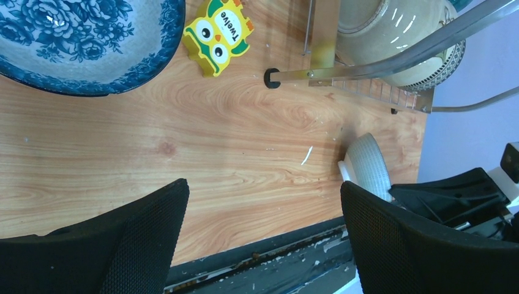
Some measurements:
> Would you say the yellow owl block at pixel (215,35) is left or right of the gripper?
Left.
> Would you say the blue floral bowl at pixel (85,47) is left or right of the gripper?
Left.
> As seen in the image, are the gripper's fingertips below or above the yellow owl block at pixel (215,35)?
Below.
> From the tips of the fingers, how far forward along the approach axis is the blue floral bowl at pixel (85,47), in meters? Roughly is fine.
0.08 m.
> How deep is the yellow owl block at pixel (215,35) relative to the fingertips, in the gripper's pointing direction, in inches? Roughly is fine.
6 in.
